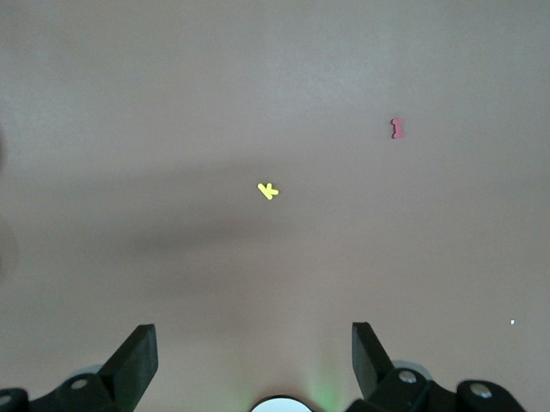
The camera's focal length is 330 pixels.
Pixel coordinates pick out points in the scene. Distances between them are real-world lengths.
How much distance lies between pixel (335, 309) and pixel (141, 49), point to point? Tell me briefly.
roughly 56.5 centimetres
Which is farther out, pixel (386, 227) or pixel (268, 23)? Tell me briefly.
Pixel (386, 227) lies farther out.
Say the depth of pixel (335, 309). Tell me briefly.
Pixel (335, 309) sits about 64.0 centimetres away.
